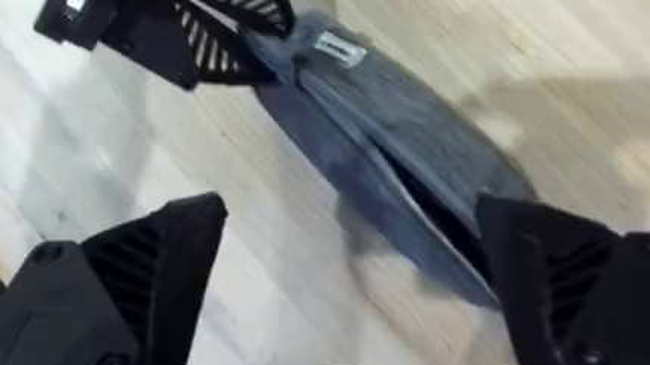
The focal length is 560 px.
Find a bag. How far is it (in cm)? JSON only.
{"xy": [384, 144], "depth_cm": 29.5}
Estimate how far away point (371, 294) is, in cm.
39.4
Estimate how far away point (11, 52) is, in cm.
45.9
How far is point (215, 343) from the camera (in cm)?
42.9
